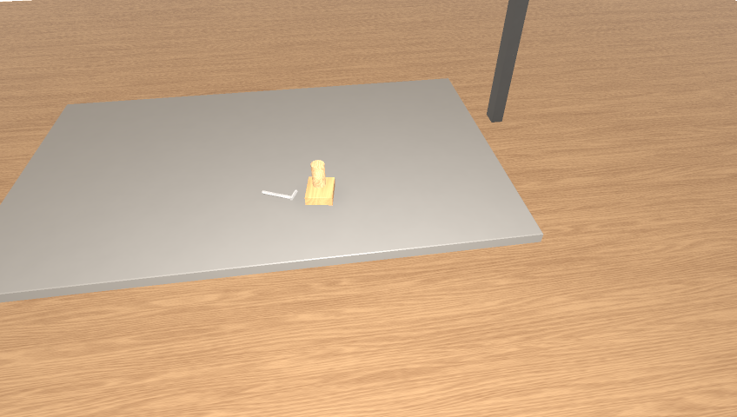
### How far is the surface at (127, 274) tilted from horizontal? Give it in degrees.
2

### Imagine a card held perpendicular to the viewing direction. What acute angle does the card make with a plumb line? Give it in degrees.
42

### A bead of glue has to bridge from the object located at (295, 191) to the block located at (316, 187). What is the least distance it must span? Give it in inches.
1

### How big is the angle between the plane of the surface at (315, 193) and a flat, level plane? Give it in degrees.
1

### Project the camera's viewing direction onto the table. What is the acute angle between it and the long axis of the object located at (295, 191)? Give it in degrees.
74

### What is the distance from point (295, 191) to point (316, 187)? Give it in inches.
2

